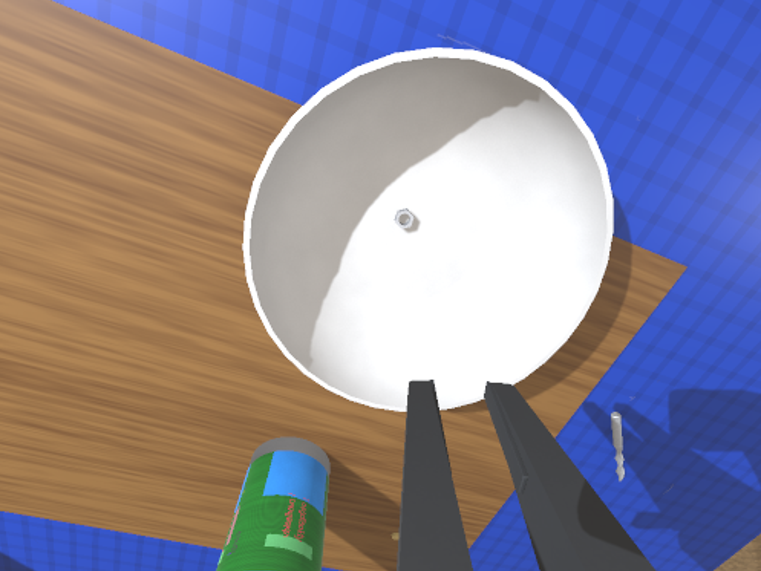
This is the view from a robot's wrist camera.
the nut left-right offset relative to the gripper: Left 5 mm
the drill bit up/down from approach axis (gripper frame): Down 174 mm
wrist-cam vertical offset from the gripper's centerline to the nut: Up 9 mm
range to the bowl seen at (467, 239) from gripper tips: 154 mm
